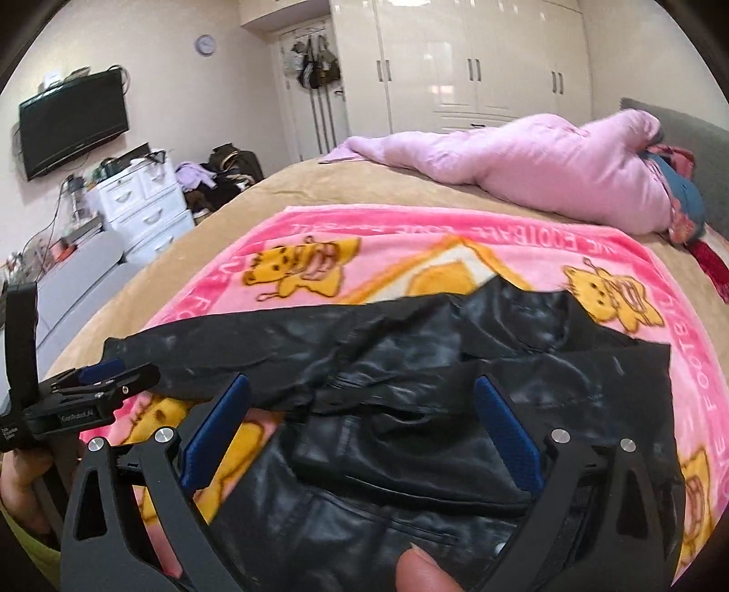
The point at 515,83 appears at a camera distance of 162cm.
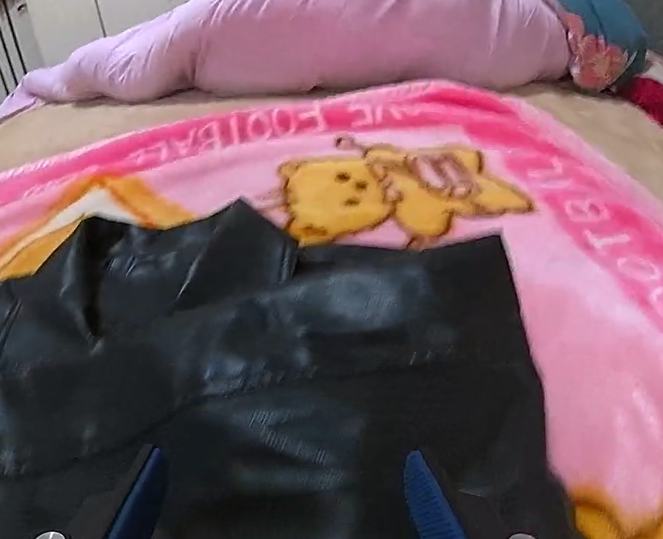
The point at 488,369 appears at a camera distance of 17cm.
